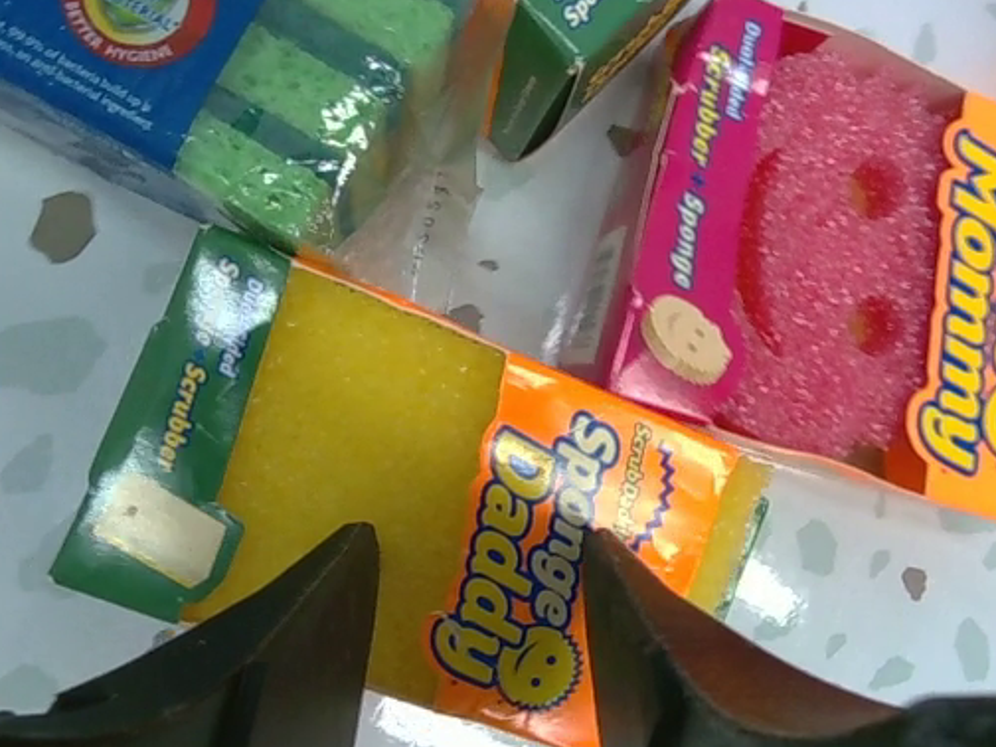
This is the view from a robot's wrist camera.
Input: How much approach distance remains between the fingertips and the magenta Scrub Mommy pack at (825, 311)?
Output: 6.2 centimetres
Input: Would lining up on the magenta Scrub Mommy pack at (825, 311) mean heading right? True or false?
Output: true
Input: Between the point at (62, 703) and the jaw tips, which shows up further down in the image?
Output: the point at (62, 703)
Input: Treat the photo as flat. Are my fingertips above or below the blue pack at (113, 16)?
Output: below
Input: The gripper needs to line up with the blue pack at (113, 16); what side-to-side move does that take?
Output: 6.0 centimetres to the left
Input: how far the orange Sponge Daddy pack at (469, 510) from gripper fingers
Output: 0.7 centimetres
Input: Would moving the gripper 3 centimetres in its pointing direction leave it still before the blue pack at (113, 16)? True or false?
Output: true
